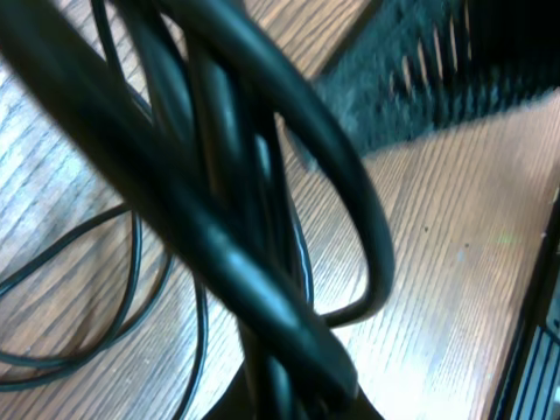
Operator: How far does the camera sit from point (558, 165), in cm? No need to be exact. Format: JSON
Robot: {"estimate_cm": 43}
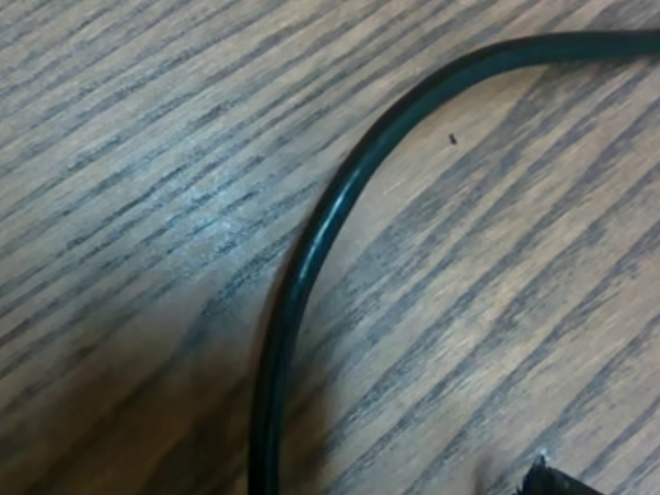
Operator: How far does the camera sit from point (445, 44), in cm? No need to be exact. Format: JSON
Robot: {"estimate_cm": 12}
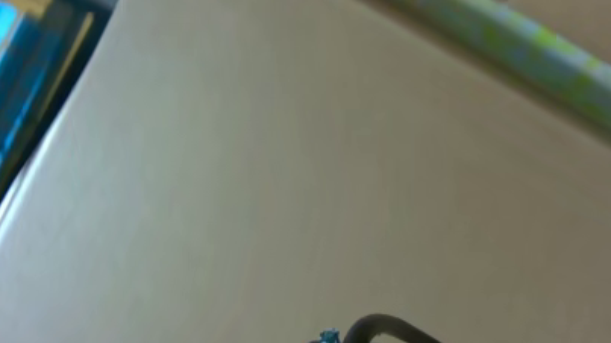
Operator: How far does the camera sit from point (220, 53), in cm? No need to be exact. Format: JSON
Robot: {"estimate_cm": 52}
